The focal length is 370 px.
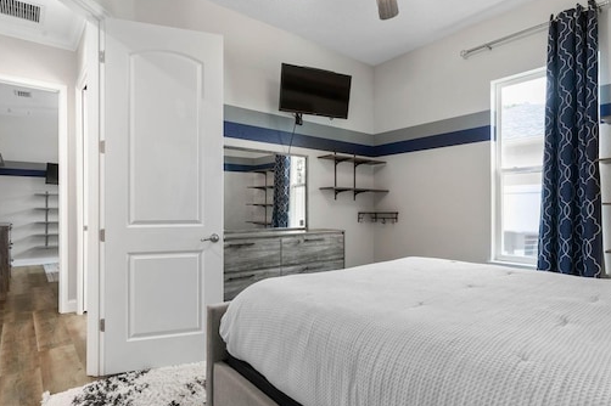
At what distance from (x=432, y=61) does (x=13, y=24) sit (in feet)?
13.9

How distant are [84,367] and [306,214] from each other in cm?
232

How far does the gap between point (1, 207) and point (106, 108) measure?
23.0 ft

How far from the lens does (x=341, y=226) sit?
14.5 feet

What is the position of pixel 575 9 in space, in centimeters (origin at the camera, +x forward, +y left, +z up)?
(283, -216, 155)

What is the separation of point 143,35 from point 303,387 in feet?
8.69

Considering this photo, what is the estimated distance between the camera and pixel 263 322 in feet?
4.88

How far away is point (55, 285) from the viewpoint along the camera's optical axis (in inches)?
223

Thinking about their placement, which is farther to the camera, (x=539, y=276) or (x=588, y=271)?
(x=588, y=271)

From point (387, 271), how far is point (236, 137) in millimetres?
2228

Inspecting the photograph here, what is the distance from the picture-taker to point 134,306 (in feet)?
8.89

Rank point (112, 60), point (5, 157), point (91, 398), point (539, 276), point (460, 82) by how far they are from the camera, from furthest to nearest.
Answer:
point (5, 157), point (460, 82), point (112, 60), point (91, 398), point (539, 276)

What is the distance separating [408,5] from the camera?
3351mm

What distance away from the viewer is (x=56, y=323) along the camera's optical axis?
380cm

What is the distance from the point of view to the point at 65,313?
419 centimetres

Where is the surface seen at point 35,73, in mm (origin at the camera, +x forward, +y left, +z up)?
(4169, 2798, 1350)

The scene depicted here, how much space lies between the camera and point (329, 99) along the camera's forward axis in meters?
4.07

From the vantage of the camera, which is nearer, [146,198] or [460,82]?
[146,198]

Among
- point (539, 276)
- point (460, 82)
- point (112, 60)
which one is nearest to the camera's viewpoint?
point (539, 276)

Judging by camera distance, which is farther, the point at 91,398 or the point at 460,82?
the point at 460,82

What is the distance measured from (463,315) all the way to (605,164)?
2.49 metres

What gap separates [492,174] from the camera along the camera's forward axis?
3479 mm

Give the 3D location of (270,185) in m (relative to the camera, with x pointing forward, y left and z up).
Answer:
(3.89, 0.35, 0.18)
